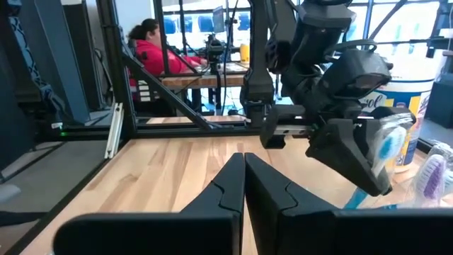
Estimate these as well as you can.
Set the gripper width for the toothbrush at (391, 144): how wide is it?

2.2 centimeters

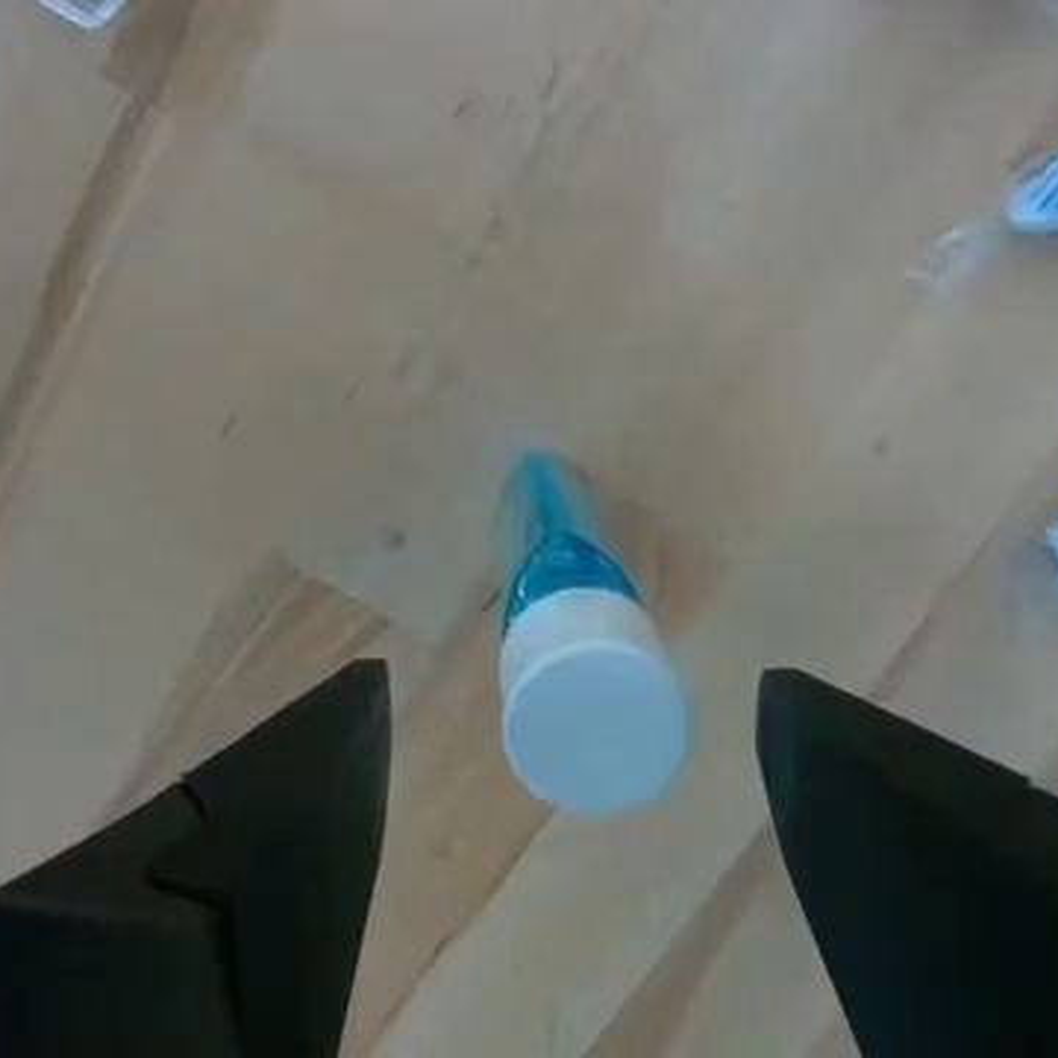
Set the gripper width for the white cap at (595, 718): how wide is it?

1.9 centimeters

